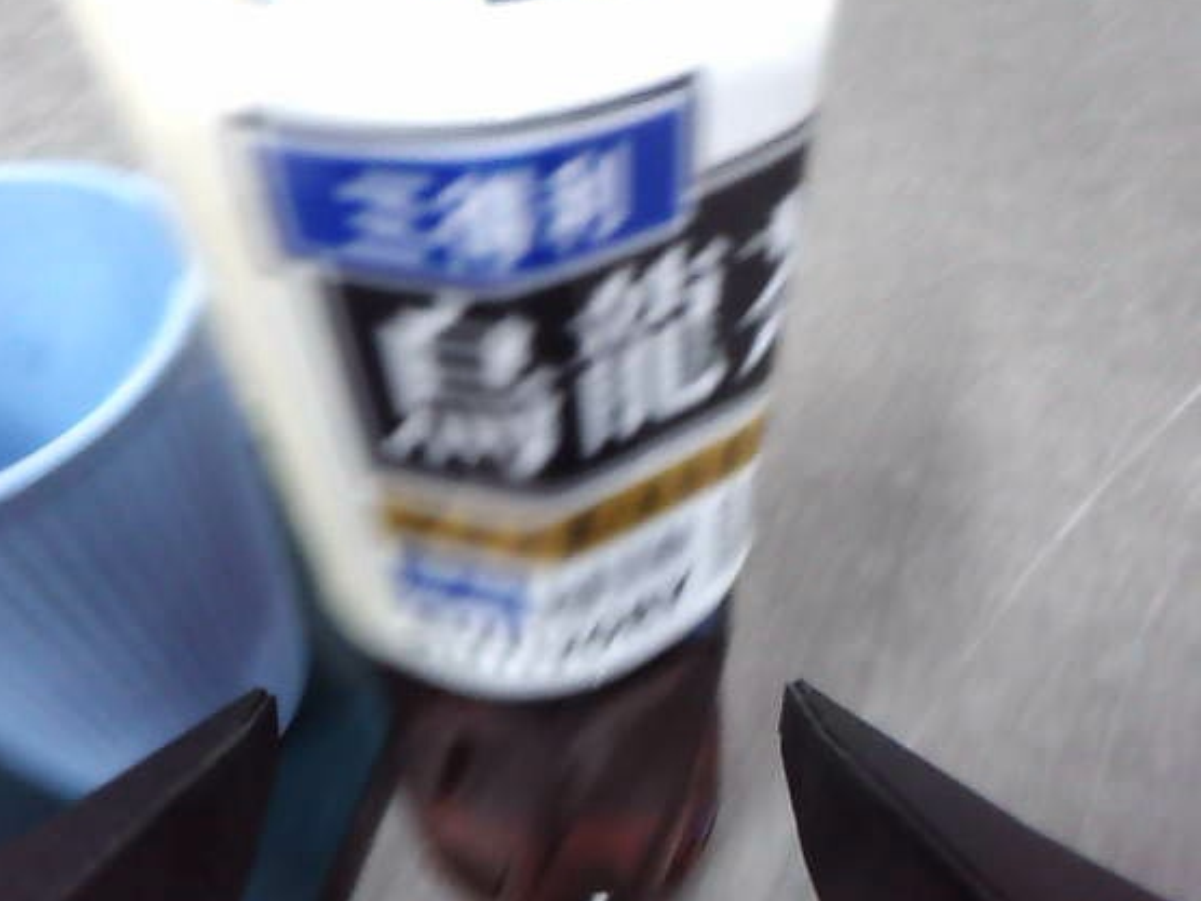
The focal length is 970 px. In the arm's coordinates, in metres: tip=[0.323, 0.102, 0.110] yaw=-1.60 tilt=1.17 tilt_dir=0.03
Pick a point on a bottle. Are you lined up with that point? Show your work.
Bottle: at (554, 359)
Where the gripper would land, going straight down: (540, 744)
Error right in the picture ≈ 0.009 m
Error up in the picture ≈ -0.008 m, after correcting for the viewing angle (in raw pixels, the point is above the landing spot)
Picture right, in the arm's axes = (cos(yaw), sin(yaw)) = (cos(-1.60), sin(-1.60)) = (-0.029, -1.000)
Picture up, in the arm's axes = (-sin(yaw), cos(yaw)) = (1.000, -0.029)
Move = error right × picture right + error up × picture up = 0.009 × (-0.029, -1.000) + (-0.008) × (1.000, -0.029) = (-0.008, -0.009) m
Goal = tip + move = (0.323, 0.102) + (-0.008, -0.009) = (0.315, 0.093) m
Length of the move = √((-0.008)² + (-0.009)²) = 0.012 m
Lined up (within 0.02 m)? 0.012 < 0.02, so yes
